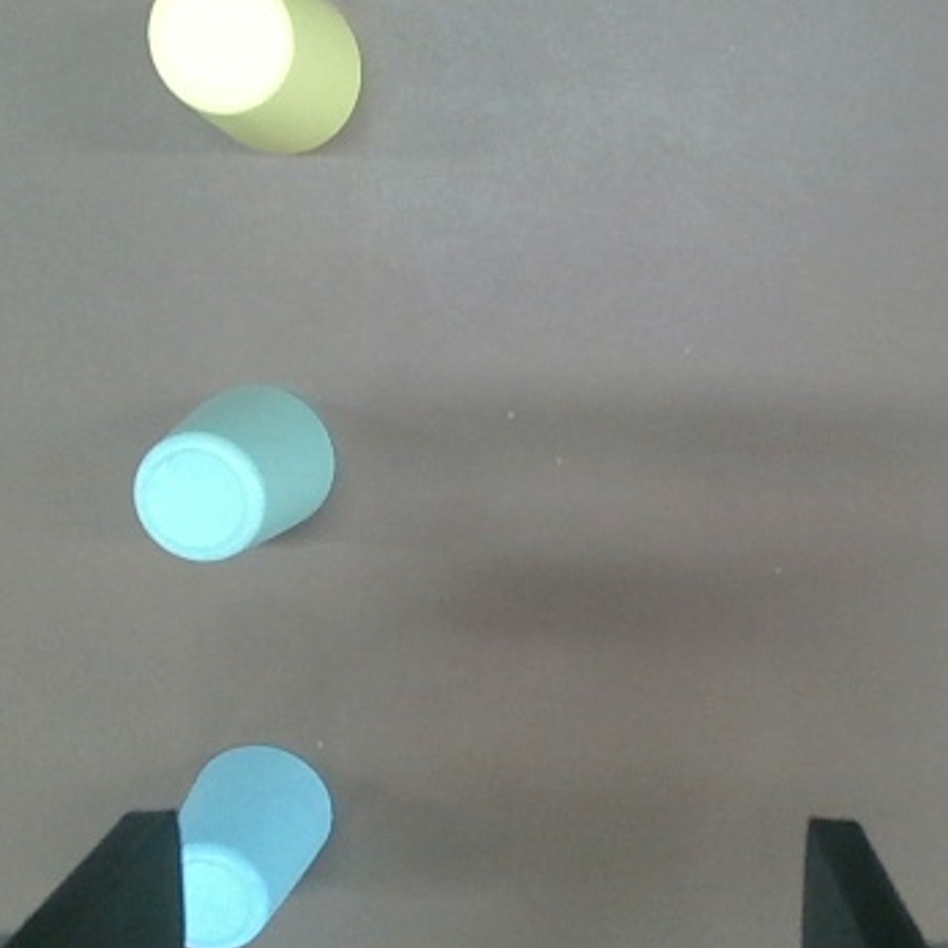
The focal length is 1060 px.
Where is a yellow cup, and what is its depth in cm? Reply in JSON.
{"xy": [249, 45], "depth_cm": 40.6}
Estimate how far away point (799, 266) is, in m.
0.503
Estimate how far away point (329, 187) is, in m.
0.499
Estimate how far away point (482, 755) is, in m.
0.559
